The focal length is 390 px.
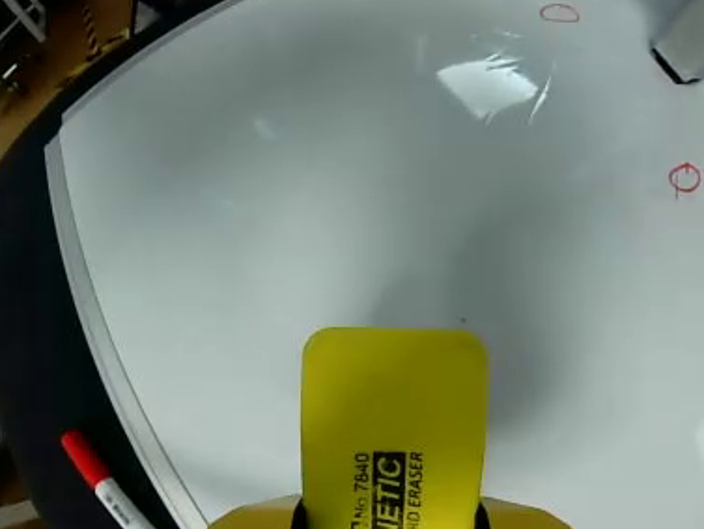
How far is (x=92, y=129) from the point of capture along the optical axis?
0.239m

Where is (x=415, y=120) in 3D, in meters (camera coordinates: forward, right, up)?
(0.207, 0.033, 0.081)

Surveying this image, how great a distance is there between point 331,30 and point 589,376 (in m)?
0.261

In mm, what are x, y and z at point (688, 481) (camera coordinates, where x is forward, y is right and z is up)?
(133, 187, -112)

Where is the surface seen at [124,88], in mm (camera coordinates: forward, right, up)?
(247, -176, 142)

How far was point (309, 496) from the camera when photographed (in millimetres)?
85

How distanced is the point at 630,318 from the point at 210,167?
24.2 cm

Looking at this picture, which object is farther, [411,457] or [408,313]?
[408,313]

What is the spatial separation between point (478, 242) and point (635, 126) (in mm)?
148

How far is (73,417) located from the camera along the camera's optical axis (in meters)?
0.183

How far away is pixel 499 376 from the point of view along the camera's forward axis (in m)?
0.165

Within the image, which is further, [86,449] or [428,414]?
[86,449]

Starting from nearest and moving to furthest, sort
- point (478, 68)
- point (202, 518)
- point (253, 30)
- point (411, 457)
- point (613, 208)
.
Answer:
1. point (411, 457)
2. point (202, 518)
3. point (613, 208)
4. point (478, 68)
5. point (253, 30)

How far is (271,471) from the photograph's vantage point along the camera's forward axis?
0.162 meters

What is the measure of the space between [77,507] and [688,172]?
0.450 meters

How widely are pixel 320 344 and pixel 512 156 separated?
6.24 inches

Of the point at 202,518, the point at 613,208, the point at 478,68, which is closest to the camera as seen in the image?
the point at 202,518

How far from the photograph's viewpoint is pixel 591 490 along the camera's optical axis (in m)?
0.143

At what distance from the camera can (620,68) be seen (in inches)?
8.39

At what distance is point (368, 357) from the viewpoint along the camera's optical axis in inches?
3.70

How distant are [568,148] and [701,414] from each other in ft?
0.565

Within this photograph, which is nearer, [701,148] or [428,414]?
[428,414]

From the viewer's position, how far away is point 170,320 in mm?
188
